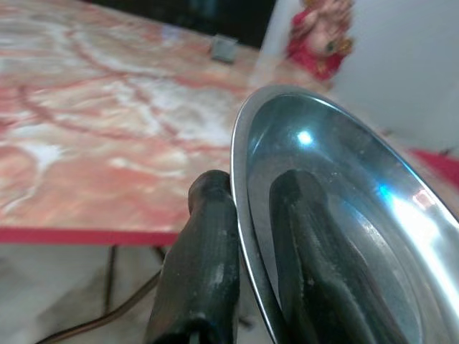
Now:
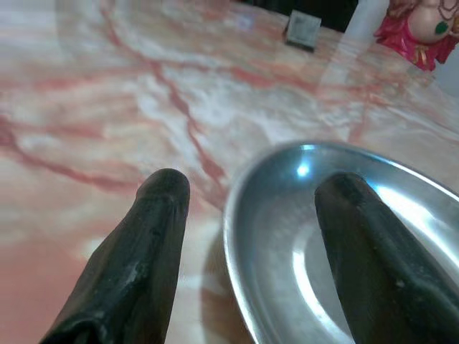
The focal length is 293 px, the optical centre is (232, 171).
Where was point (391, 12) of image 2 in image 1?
[292, 35]
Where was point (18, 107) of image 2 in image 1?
[42, 99]
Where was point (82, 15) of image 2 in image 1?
[53, 39]
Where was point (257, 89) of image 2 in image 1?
[193, 90]
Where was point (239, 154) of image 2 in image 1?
[185, 124]
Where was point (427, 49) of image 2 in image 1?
[323, 62]
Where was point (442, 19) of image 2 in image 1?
[330, 41]
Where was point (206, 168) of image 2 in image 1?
[167, 130]
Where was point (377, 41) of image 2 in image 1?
[286, 57]
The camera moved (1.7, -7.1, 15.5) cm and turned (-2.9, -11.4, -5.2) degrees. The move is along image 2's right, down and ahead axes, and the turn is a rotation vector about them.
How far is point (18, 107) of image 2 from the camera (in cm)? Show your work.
Match in image 1: (42, 99)
Lens distortion: small
With the camera's turn undone = (42, 99) rotated by (2.9, 11.4, 5.2) degrees = (121, 78)
Disparity in x = 121 - 18 = 103 px
Pixels from centre = 121 - 232 = -111 px
Depth = (focal length * move right - pixels from centre * move ahead) / disparity = (293 * 1.7 - (-111) * 15.5) / 103 = (498.1 - (-1720.5)) / 103 = 2218.6 / 103 = 21.5 cm
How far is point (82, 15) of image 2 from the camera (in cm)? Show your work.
Match in image 1: (53, 39)
Lens distortion: small
With the camera's turn undone = (53, 39) rotated by (2.9, 11.4, 5.2) degrees = (134, 21)
Disparity in x = 134 - 82 = 52 px
Pixels from centre = 134 - 232 = -98 px
Depth = (focal length * move right - pixels from centre * move ahead) / disparity = (293 * 1.7 - (-98) * 15.5) / 52 = (498.1 - (-1519)) / 52 = 2017.1 / 52 = 38.8 cm
